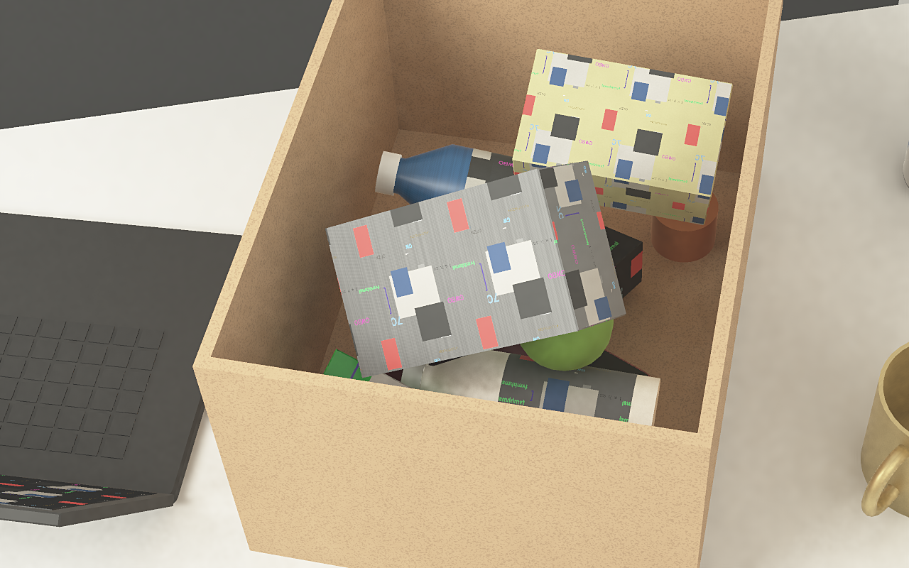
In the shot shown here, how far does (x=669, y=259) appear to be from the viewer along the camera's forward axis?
4.263 ft

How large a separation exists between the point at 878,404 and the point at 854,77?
0.382 meters

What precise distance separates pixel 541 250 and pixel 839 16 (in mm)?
566

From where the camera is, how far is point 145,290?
1299 millimetres

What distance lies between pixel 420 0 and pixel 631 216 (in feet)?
0.762

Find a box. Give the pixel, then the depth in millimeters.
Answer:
(476, 270), 1025 millimeters

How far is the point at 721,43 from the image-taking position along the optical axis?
48.93 inches

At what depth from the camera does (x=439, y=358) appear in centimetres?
104.8

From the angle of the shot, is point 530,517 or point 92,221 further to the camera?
point 92,221

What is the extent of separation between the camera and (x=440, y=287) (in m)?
1.040

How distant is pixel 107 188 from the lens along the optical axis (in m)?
1.379

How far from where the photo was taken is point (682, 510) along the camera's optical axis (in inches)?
39.51

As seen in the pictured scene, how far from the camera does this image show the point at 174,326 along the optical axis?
1.276 meters

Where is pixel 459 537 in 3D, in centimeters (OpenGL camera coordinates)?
(0.3, -16.1, -109.1)

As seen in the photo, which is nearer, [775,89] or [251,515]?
[251,515]

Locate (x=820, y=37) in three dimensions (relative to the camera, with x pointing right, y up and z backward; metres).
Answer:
(0.305, 0.206, -1.437)

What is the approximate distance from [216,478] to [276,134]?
1.066 feet

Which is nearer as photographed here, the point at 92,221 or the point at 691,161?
the point at 691,161
